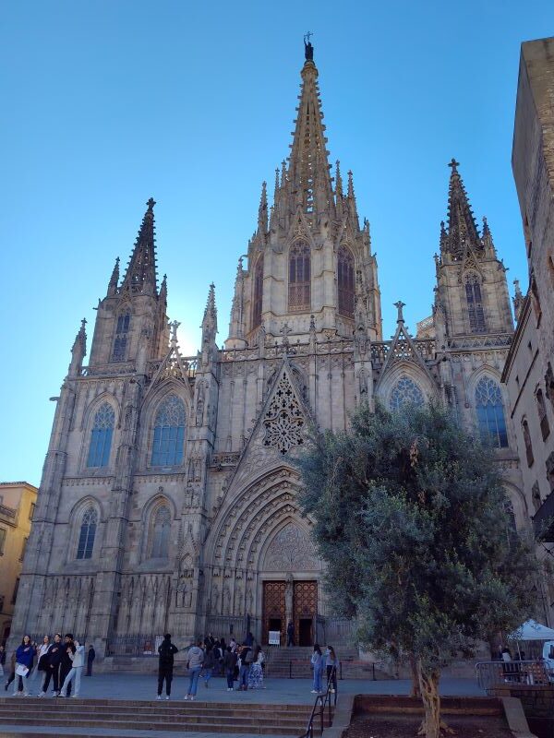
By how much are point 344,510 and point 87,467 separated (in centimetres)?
2314

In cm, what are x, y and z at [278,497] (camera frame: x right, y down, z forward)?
(7, 642, 3142)

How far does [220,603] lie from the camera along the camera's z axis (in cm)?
2953

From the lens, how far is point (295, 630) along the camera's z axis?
2966cm

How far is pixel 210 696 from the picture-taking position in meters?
17.3

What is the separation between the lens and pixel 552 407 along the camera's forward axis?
19.4 m

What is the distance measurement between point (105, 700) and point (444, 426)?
34.2ft

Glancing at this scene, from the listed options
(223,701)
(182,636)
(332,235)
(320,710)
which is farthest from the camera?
(332,235)

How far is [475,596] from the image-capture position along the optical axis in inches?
468

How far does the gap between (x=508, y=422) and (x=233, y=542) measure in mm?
14604

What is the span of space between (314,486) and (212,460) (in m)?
17.3

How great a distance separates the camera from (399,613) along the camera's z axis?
12.1 metres

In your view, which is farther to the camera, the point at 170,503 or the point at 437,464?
the point at 170,503

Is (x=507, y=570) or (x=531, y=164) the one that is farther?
(x=531, y=164)

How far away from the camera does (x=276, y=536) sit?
104 feet

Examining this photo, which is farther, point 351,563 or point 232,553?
point 232,553

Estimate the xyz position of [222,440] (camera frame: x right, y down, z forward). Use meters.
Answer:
(-2.88, 3.75, 33.09)

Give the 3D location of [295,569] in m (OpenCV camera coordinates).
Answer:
(0.92, 9.77, 30.69)

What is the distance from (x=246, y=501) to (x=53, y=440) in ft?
38.2

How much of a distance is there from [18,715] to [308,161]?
43.5 m

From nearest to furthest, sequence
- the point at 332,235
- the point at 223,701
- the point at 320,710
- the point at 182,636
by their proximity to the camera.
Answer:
the point at 320,710, the point at 223,701, the point at 182,636, the point at 332,235

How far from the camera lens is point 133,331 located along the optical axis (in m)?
38.6

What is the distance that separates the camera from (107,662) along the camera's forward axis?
2759 centimetres
